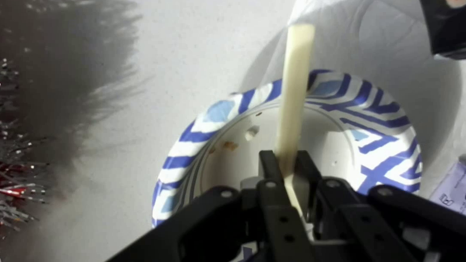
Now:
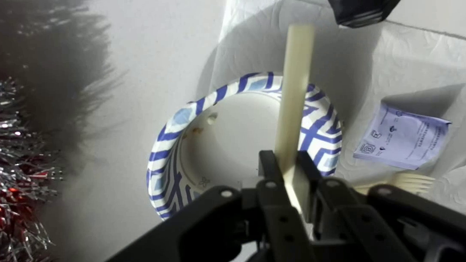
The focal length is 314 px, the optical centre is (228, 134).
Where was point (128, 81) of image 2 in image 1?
[151, 90]
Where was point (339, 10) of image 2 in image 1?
[438, 33]
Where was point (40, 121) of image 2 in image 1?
[31, 122]
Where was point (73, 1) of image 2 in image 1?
out of view
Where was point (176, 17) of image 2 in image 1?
[224, 19]
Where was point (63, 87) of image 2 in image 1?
[69, 84]
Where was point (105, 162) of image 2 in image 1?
[102, 188]
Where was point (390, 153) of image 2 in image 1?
hidden
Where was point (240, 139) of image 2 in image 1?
hidden
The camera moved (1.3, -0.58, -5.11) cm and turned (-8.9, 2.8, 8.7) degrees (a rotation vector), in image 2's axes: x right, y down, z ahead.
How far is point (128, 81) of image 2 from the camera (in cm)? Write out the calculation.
Match in image 1: (151, 90)
Lens distortion: small
Without the rotation = (151, 90) rotated by (8.9, -2.8, -8.7) degrees = (122, 52)
Disparity in y = 52 - 81 = -29 px
Pixels from centre = 52 - 134 = -82 px
Depth = (focal length × move down - pixels from centre × move ahead) / disparity = (314 × (-0.58) - (-82) × (-5.11)) / (-29) = (-182.12 - 419.02) / (-29) = -601.14 / (-29) = 20.7 cm
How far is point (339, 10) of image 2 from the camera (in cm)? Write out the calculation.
Match in image 1: (438, 33)
Lens distortion: small
Without the rotation = (438, 33) rotated by (8.9, -2.8, -8.7) degrees = (409, -52)
Disparity in x = 409 - 339 = 70 px
Pixels from centre = 409 - 228 = 181 px
Depth = (focal length × move right - pixels from centre × move ahead) / disparity = (314 × 1.3 - 181 × (-5.11)) / 70 = (408.2 - (-924.91)) / 70 = 1333.11 / 70 = 19.0 cm
